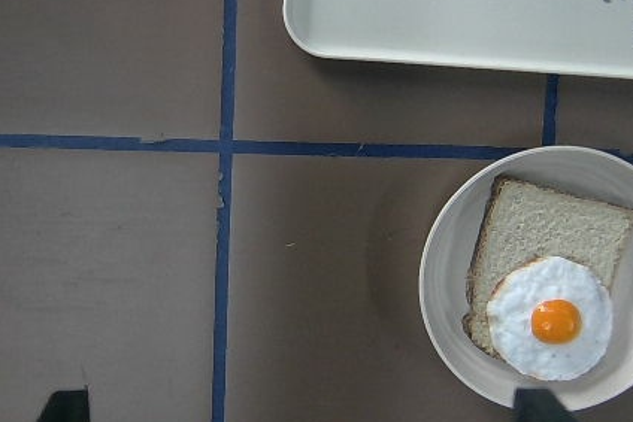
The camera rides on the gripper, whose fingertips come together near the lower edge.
Am I to the right of the bread, meaning I should slide left?
Answer:
nope
Looking down the gripper's axis, how far ahead of the tips is the bread? In cm, please. No need to be exact. Just the number.
Answer:
34
